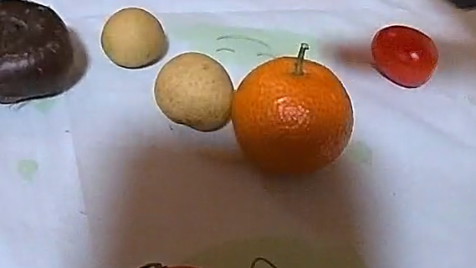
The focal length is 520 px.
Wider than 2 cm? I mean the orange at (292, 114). yep
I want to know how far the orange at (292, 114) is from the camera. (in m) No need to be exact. 0.15 m
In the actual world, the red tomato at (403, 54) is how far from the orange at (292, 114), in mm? 94 mm
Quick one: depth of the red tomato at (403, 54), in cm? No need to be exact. 21 cm
